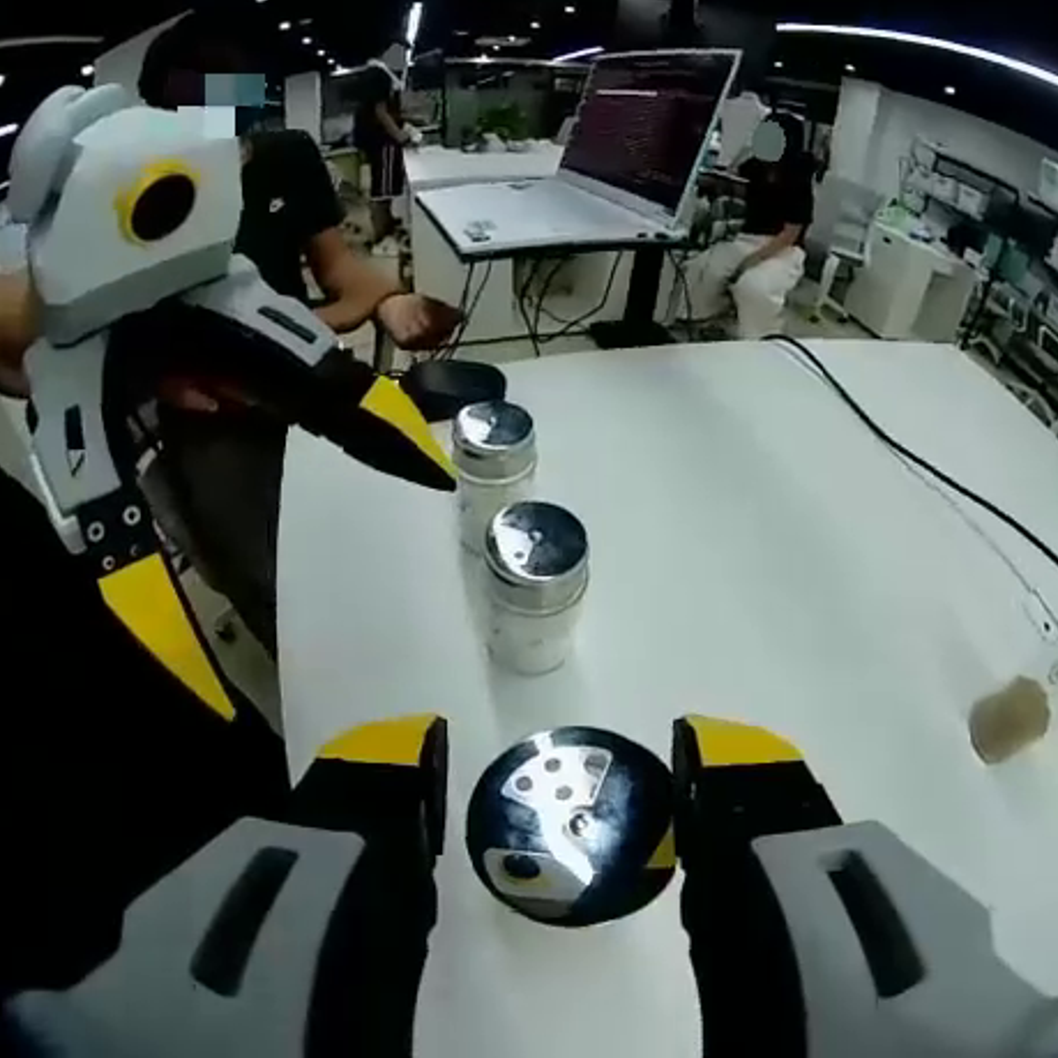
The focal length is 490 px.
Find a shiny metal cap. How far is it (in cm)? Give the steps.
Pixel: (489, 434)
Opposite edges: (452, 440), (533, 440)
Size in the image = 533 - 452 = 81 px
Actual size ≈ 4.1 cm
Distance = focal length × actual size / size in the image = 490 × 4.1 / 81 = 24.8 cm
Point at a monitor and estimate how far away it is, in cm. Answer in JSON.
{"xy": [648, 107], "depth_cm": 45.3}
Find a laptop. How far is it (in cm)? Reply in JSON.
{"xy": [623, 183], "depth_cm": 52.4}
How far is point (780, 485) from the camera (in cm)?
36.7
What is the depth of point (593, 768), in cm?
10.8
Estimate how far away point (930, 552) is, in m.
0.325
